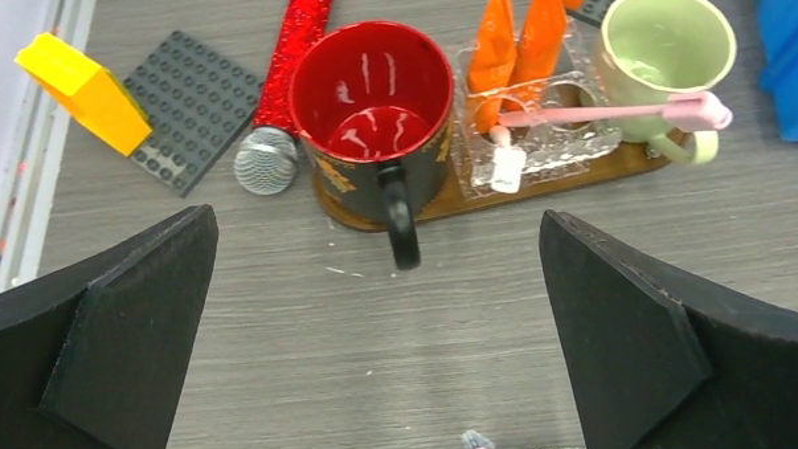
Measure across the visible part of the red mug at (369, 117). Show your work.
Real size ≈ 13.4 cm
Opposite edges: (363, 216), (376, 22)
Apparent size = sqrt((376 - 363)^2 + (216 - 22)^2) = 194 px
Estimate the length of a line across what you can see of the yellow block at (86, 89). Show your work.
Real size ≈ 11.4 cm
Opposite edges: (35, 39), (141, 143)
Apparent size = sqrt((141 - 35)^2 + (143 - 39)^2) = 148 px
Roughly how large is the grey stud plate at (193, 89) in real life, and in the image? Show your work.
Real size ≈ 12.4 cm
Opposite edges: (135, 162), (224, 57)
Apparent size = sqrt((224 - 135)^2 + (162 - 57)^2) = 138 px
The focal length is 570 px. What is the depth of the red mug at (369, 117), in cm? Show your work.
Depth = focal length * real size / apparent size = 570 * 13.4 / 194 = 39.4 cm
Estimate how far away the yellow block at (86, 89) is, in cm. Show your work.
Depth = focal length * real size / apparent size = 570 * 11.4 / 148 = 43.9 cm
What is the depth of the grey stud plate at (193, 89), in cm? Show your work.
Depth = focal length * real size / apparent size = 570 * 12.4 / 138 = 51.2 cm
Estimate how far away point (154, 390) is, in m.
0.11
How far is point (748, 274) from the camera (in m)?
0.42
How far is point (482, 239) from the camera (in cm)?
44.9
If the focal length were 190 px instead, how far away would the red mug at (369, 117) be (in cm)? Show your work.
Depth = focal length * real size / apparent size = 190 * 13.4 / 194 = 13.1 cm
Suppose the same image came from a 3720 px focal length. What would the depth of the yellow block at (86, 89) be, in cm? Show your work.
Depth = focal length * real size / apparent size = 3720 * 11.4 / 148 = 286.5 cm
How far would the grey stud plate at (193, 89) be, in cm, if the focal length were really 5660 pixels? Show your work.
Depth = focal length * real size / apparent size = 5660 * 12.4 / 138 = 508.6 cm
